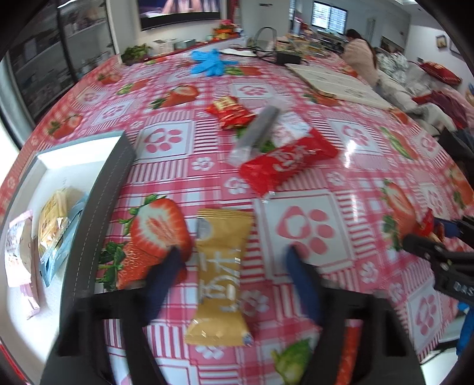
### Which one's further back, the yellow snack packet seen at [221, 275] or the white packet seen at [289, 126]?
white packet

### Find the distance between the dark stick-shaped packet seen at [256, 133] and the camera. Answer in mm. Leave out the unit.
160

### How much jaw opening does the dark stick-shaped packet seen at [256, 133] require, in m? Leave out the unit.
0.023

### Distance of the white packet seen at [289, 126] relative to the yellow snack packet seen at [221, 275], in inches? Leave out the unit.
6.1

